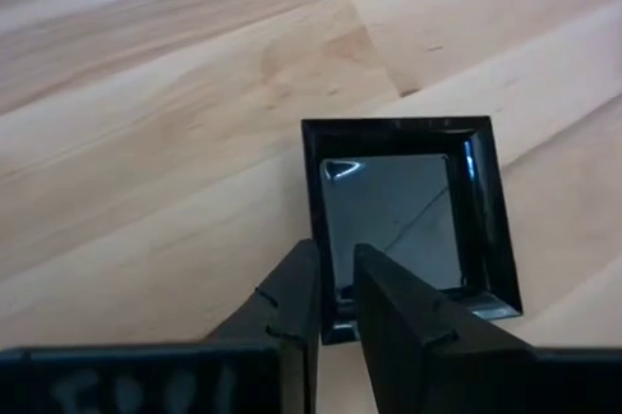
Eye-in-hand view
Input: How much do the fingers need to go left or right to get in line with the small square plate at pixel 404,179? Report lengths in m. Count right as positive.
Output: 0.022
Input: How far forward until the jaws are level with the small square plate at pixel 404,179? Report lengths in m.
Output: 0.028
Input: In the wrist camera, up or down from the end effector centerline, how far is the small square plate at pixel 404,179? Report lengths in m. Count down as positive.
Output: -0.013
